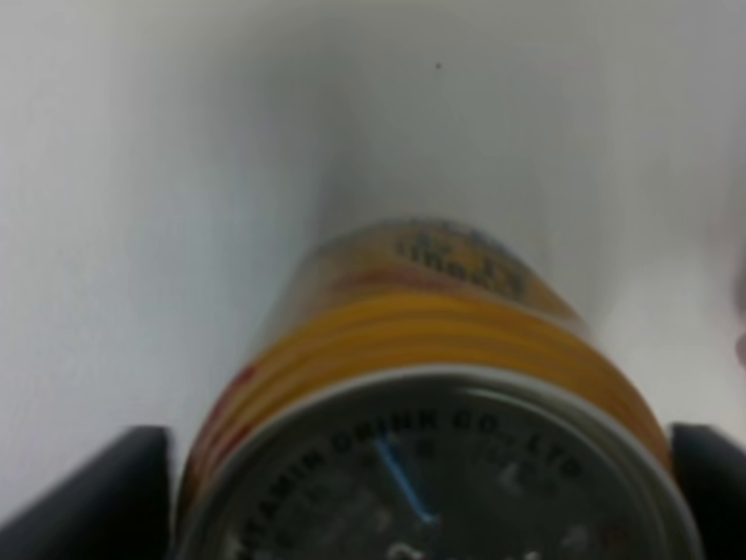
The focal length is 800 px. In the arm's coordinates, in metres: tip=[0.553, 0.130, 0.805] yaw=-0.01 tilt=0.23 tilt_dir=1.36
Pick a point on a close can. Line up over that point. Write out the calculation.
Close can: at (436, 358)
Where the gripper would land: (422, 481)
Offset right in the picture ≈ -0.002 m
Offset up in the picture ≈ 0.027 m
Picture right, in the arm's axes = (cos(yaw), sin(yaw)) = (cos(-0.01), sin(-0.01)) = (1.000, -0.010)
Picture up, in the arm's axes = (-sin(yaw), cos(yaw)) = (0.010, 1.000)
Move = offset right * picture right + offset up * picture up = -0.002 * (1.000, -0.010) + 0.027 * (0.010, 1.000) = (-0.002, 0.027) m
Target = tip + move = (0.553, 0.130) + (-0.002, 0.027) = (0.551, 0.157) m
Distance to move = sqrt((-0.002)^2 + 0.027^2) = 0.027 m
Already lined up (within 0.02 m)? 0.027 >= 0.02, so no
